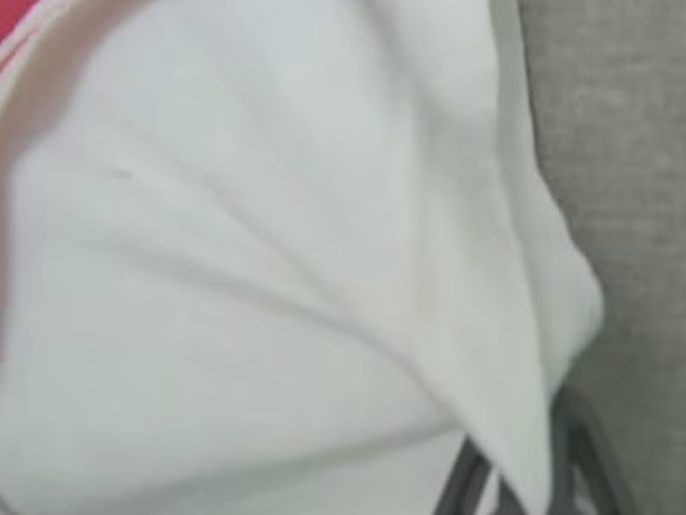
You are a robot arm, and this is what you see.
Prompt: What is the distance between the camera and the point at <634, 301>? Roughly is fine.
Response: 12 centimetres

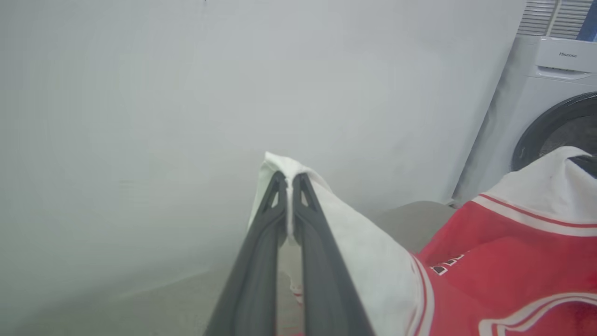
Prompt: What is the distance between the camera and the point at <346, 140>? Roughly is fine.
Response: 68 centimetres

